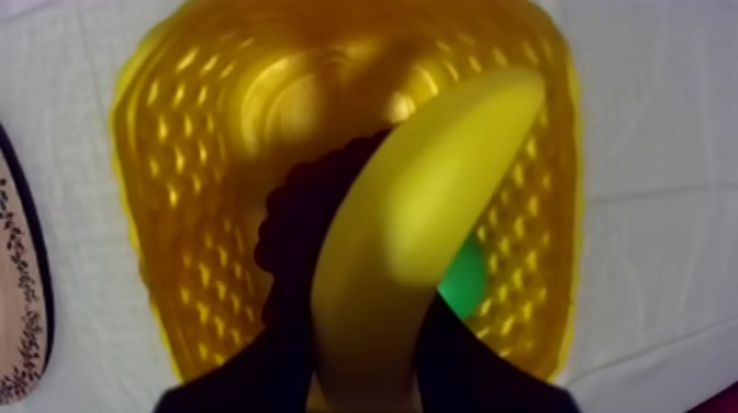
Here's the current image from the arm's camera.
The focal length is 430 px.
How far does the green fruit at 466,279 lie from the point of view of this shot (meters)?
0.218 m.
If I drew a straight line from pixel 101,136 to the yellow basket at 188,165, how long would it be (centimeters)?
10.5 cm.
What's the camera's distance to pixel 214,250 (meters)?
0.195 m.
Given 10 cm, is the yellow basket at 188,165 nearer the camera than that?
No.
